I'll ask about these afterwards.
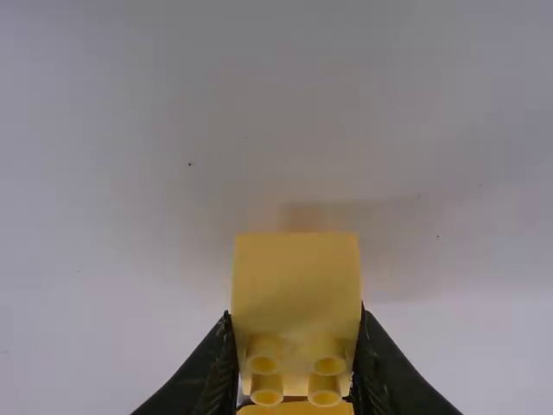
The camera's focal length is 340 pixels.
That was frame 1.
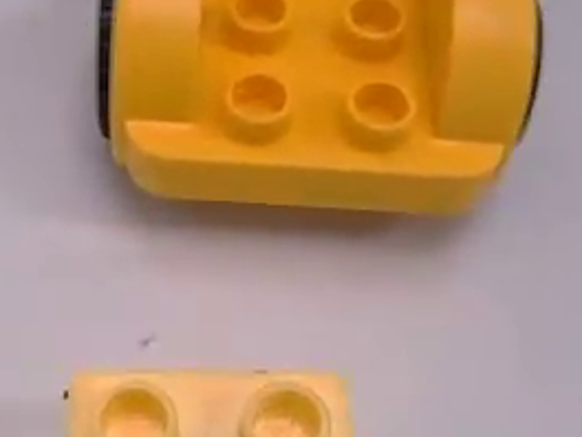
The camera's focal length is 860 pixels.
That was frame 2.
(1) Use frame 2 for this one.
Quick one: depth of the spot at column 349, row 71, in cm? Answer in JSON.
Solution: {"answer_cm": 12.6}
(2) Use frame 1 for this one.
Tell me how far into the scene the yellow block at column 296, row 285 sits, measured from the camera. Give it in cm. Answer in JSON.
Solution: {"answer_cm": 8.5}
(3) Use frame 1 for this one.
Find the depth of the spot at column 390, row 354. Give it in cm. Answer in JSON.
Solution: {"answer_cm": 6.9}
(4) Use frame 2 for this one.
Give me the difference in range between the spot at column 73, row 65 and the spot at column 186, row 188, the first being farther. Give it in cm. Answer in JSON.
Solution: {"answer_cm": 2.6}
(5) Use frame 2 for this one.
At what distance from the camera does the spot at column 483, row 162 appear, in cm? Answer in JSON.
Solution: {"answer_cm": 12.1}
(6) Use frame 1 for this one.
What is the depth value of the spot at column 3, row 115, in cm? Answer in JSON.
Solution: {"answer_cm": 8.4}
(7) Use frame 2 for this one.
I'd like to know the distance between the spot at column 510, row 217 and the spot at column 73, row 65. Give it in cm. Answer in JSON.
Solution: {"answer_cm": 7.6}
